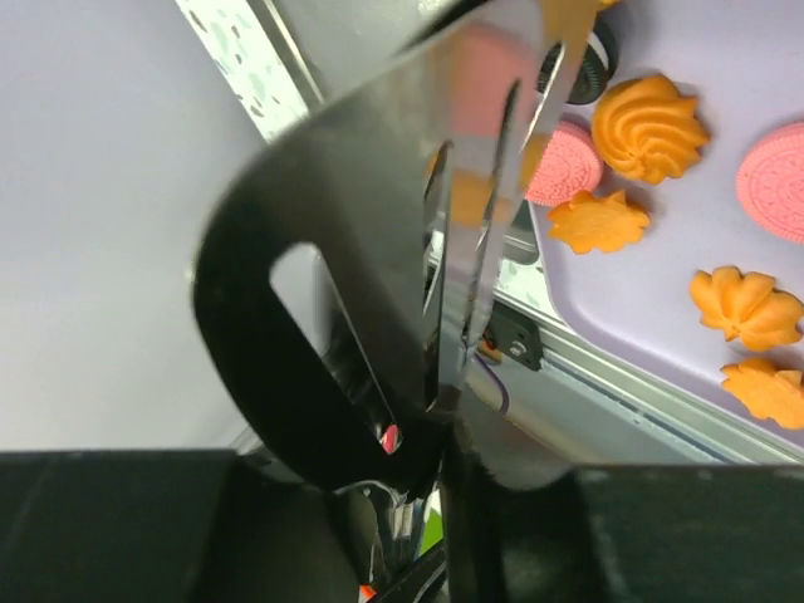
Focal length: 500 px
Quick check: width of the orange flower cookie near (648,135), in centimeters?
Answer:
3.5
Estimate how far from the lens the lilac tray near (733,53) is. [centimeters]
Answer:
14.2
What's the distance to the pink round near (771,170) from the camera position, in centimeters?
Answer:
15.3
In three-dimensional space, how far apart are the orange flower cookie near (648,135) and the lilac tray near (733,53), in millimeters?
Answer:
32
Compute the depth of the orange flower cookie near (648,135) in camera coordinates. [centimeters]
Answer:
16.7
